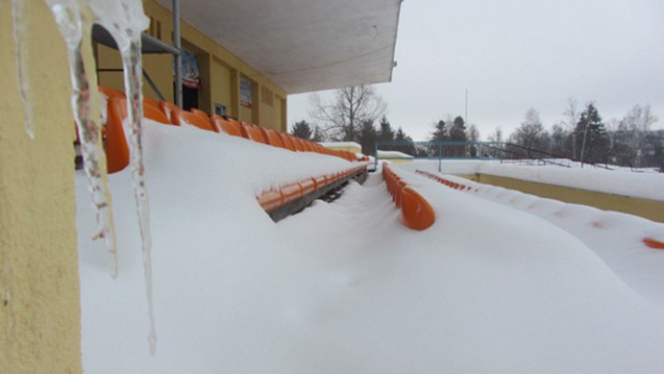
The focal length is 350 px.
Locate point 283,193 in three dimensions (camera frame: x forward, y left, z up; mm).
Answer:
(1874, 261, -37)

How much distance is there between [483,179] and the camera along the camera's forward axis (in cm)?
1138

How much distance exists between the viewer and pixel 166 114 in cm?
223

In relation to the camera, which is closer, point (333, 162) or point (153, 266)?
point (153, 266)

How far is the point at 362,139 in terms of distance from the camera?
107 ft

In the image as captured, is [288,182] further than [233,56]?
No

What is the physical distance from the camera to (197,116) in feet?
8.92

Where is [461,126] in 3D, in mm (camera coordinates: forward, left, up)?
(51750, -19375, 8998)

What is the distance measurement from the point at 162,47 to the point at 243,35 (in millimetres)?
5457

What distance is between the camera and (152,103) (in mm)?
2455

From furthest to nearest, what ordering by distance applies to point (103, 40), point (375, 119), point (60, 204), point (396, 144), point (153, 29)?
1. point (375, 119)
2. point (396, 144)
3. point (153, 29)
4. point (103, 40)
5. point (60, 204)

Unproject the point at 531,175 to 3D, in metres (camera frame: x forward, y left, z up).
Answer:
(7.13, -4.09, 0.24)

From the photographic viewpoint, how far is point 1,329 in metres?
0.37

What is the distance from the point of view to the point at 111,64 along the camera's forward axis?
5344 mm

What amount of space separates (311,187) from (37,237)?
222 centimetres

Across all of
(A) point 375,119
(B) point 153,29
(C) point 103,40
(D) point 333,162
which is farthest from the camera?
(A) point 375,119

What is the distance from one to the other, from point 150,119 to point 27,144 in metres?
1.28

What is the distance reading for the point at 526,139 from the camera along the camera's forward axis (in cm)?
4591

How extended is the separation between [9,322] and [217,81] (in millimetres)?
9601

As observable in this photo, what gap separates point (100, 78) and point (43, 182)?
5.86 metres

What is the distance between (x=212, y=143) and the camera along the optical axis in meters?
1.47

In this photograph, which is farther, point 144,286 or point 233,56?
point 233,56

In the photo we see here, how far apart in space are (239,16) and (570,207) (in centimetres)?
706
